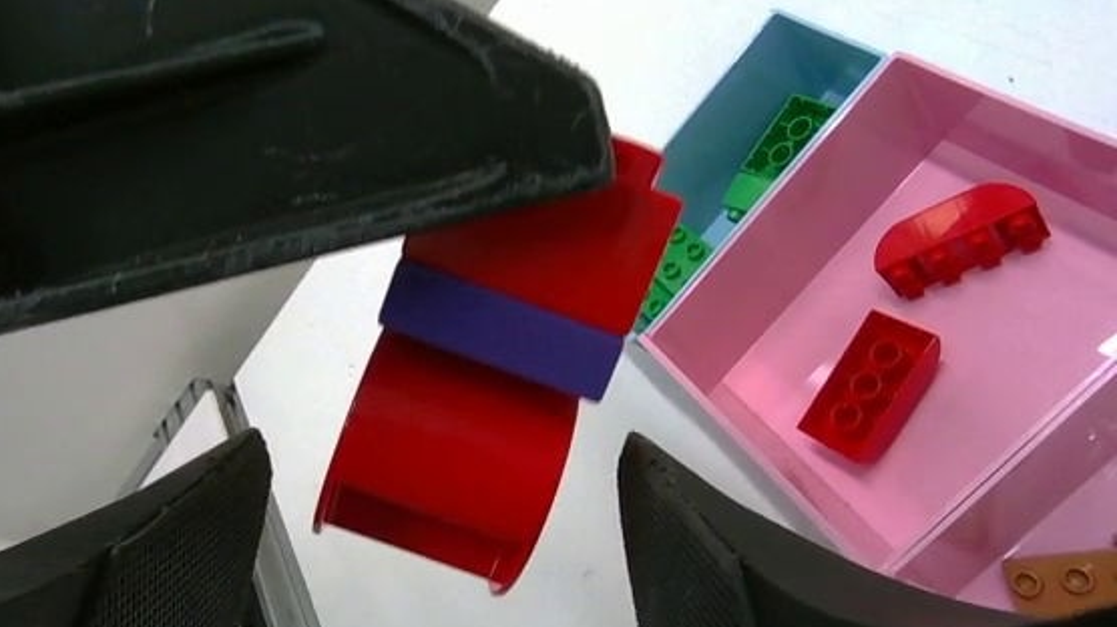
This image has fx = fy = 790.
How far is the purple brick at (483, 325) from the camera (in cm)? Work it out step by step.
True size ≈ 3.1 cm
Opposite edges: (389, 292), (613, 371)
Size in pixels = √((613 − 389)² + (371 − 292)²) = 238 px
Depth = focal length × true size ÷ size in pixels = 790 × 3.1 ÷ 238 = 10.3 cm
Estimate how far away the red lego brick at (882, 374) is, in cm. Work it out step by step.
True size ≈ 6.4 cm
Opposite edges: (834, 451), (913, 326)
Size in pixels = √((913 − 834)² + (451 − 326)²) = 148 px
Depth = focal length × true size ÷ size in pixels = 790 × 6.4 ÷ 148 = 34.2 cm
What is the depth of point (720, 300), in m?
0.382
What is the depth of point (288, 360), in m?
0.754
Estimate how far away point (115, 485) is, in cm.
90.2
